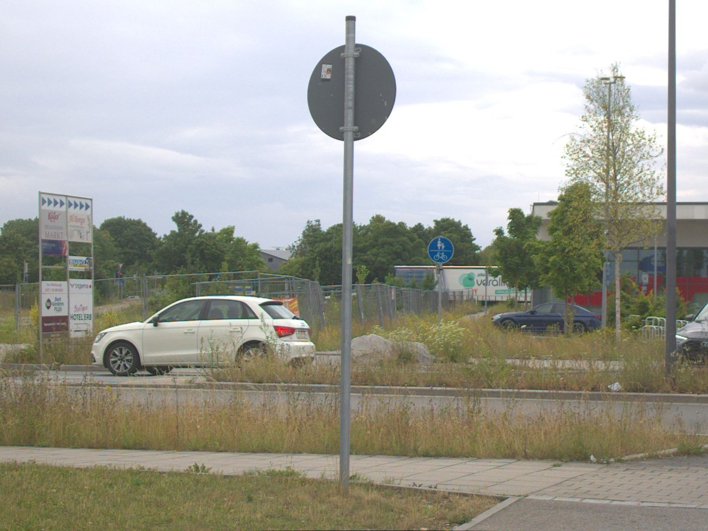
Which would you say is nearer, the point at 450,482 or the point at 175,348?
the point at 450,482

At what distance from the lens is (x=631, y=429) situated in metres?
12.9

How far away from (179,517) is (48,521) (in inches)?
30.3

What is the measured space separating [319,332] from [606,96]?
1319 cm

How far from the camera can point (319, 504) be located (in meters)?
9.07

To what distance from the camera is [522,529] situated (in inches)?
334

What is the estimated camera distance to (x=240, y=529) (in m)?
8.29

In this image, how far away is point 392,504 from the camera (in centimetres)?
933

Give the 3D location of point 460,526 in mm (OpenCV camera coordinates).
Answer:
(598, 1455, 8509)

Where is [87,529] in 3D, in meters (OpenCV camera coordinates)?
(-1.44, 1.42, 8.21)

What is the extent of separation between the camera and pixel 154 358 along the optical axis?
26211 millimetres

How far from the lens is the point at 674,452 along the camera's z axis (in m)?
13.0

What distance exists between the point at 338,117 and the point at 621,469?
14.1ft

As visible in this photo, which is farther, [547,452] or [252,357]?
[252,357]

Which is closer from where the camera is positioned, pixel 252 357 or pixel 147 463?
pixel 147 463

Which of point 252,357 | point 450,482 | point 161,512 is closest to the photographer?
point 161,512

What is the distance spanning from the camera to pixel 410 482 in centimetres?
1017

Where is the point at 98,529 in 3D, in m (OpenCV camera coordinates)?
(-1.39, 1.43, 8.27)

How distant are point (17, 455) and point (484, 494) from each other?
4.44 m

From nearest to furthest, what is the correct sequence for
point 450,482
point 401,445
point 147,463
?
point 450,482 < point 147,463 < point 401,445

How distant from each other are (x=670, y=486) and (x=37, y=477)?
4.42 metres

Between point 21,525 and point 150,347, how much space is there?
18126 millimetres

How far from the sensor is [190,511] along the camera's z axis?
8.87m
